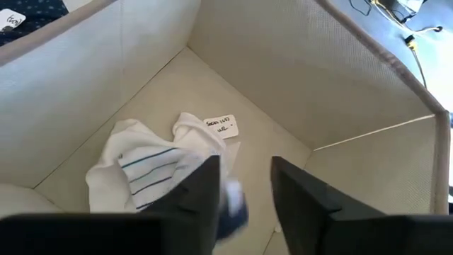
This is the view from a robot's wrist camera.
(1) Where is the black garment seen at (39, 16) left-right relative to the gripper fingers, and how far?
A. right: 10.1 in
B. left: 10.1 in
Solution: B.
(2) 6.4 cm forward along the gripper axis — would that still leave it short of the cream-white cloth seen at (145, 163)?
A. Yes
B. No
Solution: A.
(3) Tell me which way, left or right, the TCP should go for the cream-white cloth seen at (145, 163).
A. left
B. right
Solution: A.
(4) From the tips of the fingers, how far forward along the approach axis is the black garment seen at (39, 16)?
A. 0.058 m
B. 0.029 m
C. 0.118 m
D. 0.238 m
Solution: D.
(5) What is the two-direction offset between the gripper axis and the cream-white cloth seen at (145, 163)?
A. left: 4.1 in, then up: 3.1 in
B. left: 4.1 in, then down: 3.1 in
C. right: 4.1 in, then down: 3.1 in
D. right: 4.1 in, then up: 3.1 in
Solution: B.
